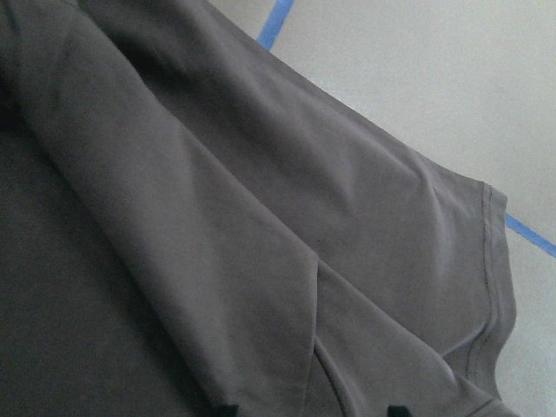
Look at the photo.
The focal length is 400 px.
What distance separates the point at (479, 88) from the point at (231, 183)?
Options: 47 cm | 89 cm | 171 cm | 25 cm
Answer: 25 cm
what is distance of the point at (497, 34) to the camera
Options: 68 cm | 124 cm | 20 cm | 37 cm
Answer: 37 cm
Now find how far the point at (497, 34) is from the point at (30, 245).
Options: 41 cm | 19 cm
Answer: 41 cm
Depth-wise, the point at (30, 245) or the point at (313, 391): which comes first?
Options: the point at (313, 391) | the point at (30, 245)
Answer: the point at (30, 245)
